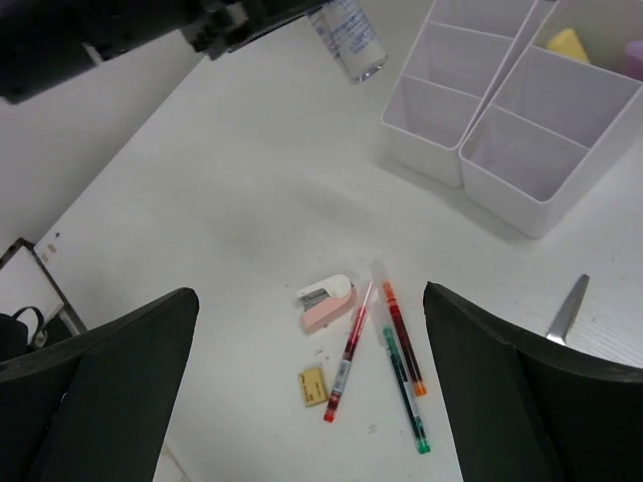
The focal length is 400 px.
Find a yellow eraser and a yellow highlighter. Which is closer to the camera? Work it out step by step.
Yellow eraser: at (311, 381), depth ≈ 38.4 cm
Yellow highlighter: at (566, 44), depth ≈ 32.0 cm
Compare the depths: 32.0 < 38.4
Closer to the camera: yellow highlighter
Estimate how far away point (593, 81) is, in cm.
31.3
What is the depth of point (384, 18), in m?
0.59
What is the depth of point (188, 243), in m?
0.54
